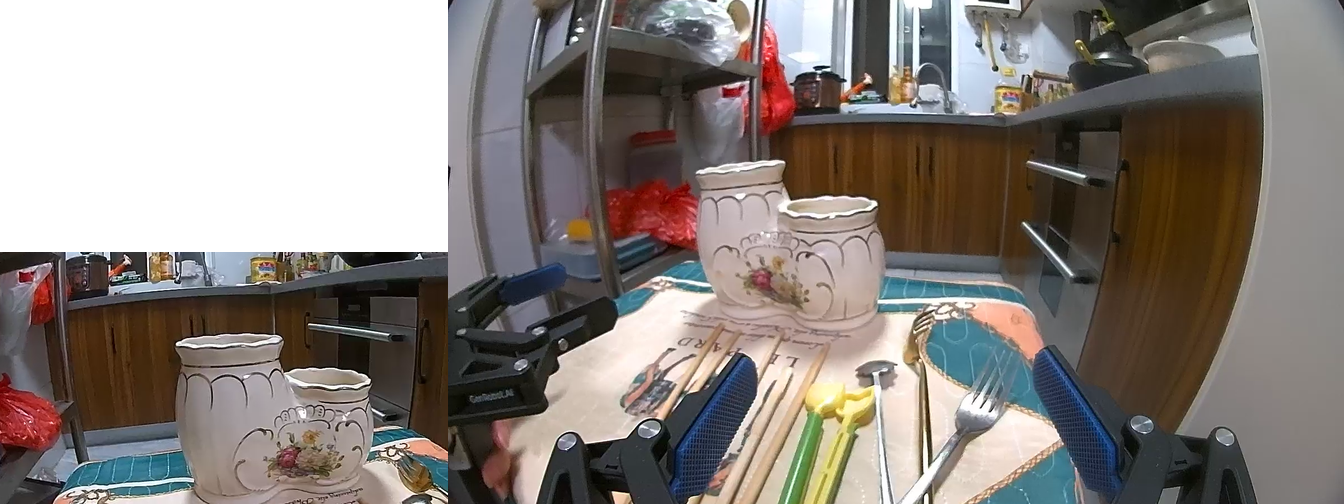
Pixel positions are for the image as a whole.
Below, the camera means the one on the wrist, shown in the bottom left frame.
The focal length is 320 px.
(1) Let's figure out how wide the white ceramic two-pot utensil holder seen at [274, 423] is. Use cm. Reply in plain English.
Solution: Maybe 15.9cm.
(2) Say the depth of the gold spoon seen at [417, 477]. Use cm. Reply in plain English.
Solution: Approximately 26.5cm.
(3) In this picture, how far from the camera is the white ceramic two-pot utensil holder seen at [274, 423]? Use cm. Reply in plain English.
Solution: 23.3cm, roughly.
